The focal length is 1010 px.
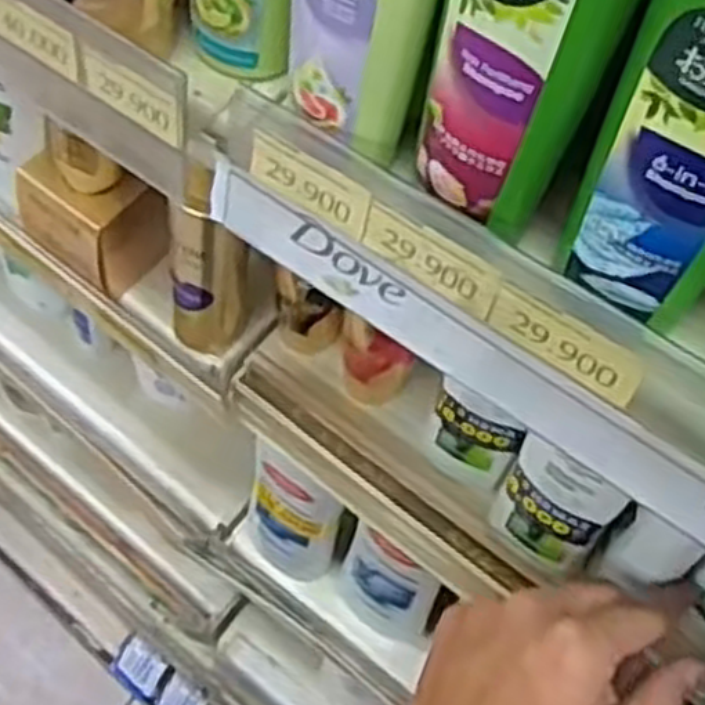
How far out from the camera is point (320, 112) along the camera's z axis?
1.163ft

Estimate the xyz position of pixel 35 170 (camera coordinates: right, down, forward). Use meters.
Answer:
(-0.179, -0.102, 0.548)

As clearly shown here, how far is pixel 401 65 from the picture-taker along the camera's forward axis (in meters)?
0.330

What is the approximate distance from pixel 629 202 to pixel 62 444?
846 millimetres

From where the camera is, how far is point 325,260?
1.280 feet

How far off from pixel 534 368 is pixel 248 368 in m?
0.251

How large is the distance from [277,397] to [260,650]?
527 mm

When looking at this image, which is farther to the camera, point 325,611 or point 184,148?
point 325,611

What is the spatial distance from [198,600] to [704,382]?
0.728 metres

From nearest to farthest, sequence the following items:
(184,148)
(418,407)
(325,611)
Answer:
(184,148), (418,407), (325,611)

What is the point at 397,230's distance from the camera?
351 mm

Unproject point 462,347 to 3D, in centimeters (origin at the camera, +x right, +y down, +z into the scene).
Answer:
(4.0, -0.4, 38.2)

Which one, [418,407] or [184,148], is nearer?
[184,148]

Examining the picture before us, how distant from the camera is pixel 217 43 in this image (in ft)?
1.291

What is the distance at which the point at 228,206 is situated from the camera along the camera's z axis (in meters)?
0.401

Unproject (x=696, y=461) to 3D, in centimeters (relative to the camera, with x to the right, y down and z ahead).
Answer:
(11.0, 3.2, 34.8)

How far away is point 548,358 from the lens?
34.9 centimetres

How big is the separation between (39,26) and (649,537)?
0.351m

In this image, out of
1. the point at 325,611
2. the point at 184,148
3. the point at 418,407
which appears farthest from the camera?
the point at 325,611

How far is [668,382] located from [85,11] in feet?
0.822

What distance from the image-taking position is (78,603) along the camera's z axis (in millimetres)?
1395

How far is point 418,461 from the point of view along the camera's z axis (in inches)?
22.12

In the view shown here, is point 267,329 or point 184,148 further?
point 267,329
